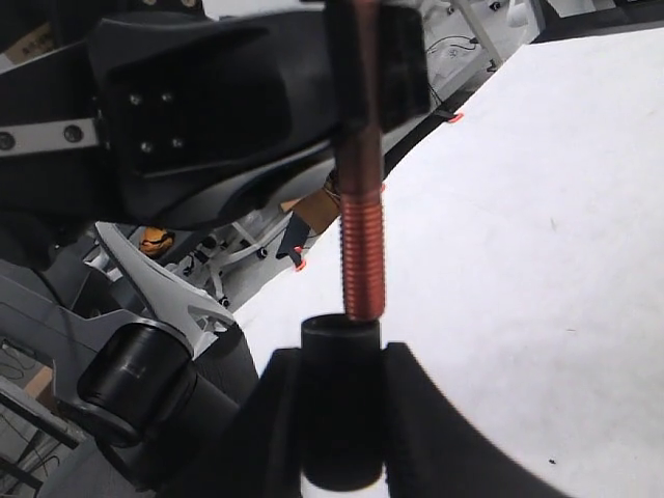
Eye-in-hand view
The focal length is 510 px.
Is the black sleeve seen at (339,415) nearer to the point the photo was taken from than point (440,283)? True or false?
True.
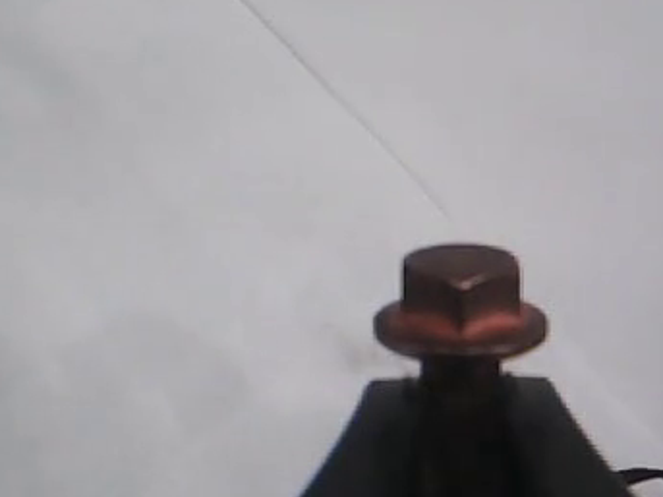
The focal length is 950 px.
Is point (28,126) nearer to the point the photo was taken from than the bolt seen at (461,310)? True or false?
False.
